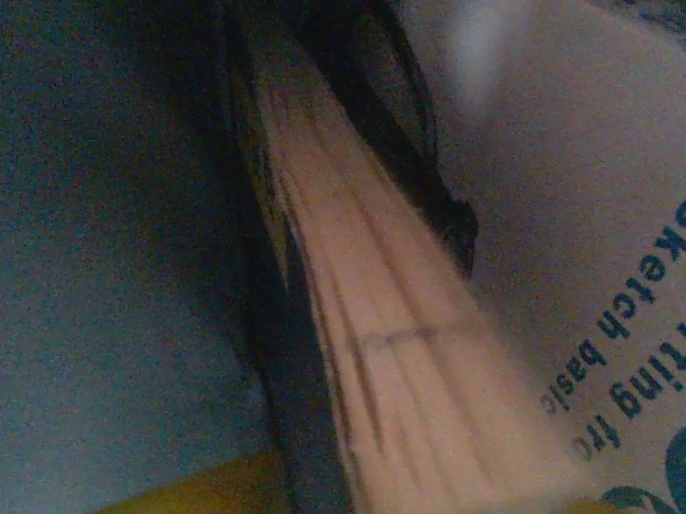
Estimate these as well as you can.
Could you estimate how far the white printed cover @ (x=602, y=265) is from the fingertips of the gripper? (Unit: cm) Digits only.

5.5

